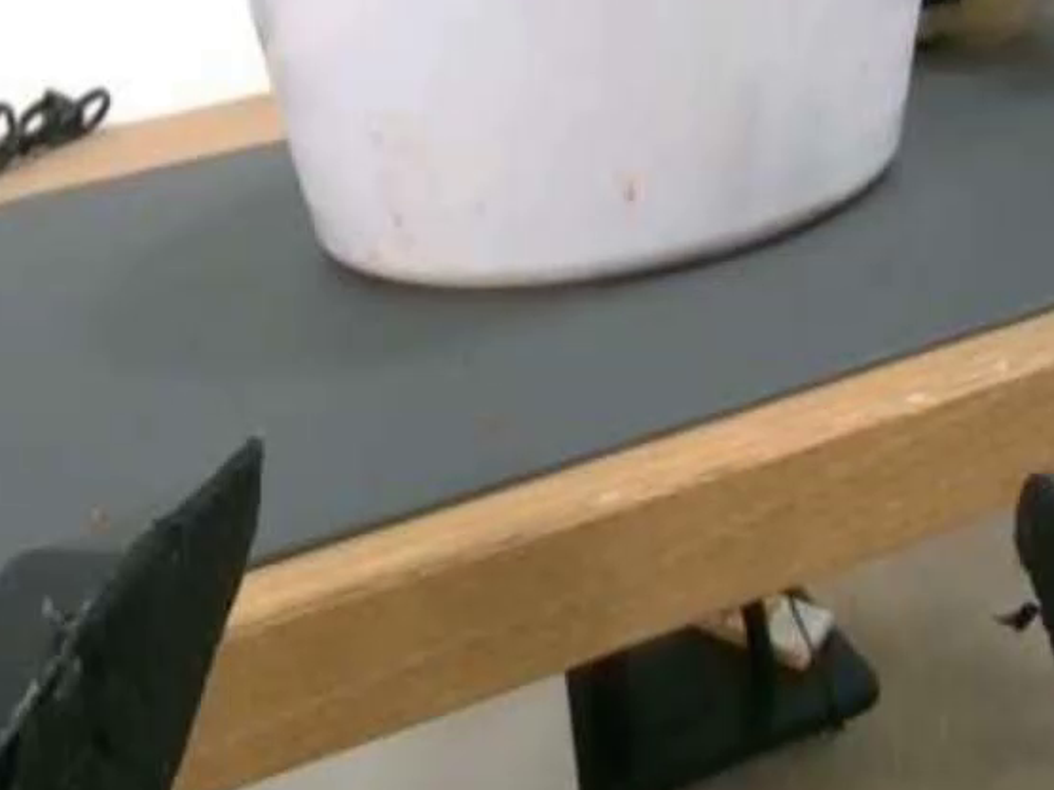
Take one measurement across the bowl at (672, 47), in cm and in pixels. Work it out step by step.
Physical size ~ 18.8 cm
Endpoints: (262, 47), (914, 47)
Apparent size = 914 - 262 = 652 px
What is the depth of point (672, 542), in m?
0.187
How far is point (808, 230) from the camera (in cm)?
27.0
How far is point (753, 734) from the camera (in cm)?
123.8
